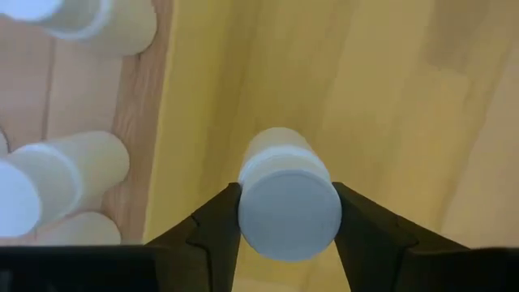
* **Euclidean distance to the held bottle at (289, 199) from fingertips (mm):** 20
